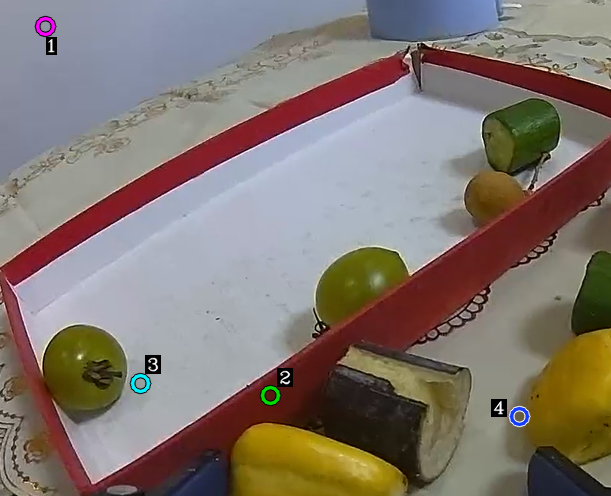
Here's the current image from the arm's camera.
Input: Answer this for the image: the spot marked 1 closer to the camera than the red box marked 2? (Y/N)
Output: N
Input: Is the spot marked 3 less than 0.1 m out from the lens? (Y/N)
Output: N
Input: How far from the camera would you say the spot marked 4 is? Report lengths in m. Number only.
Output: 0.166
